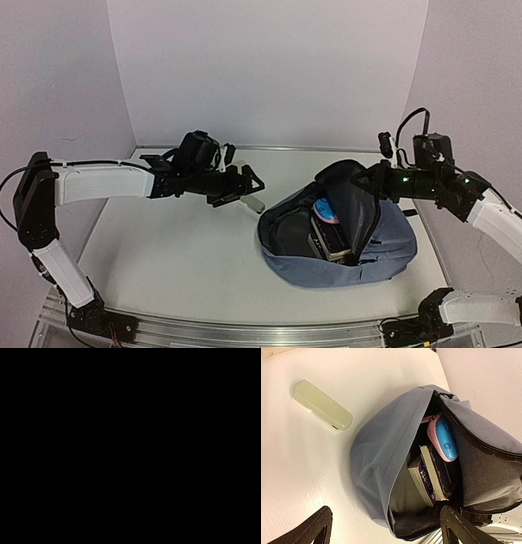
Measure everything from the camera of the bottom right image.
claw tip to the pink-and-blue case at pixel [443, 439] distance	207 millimeters
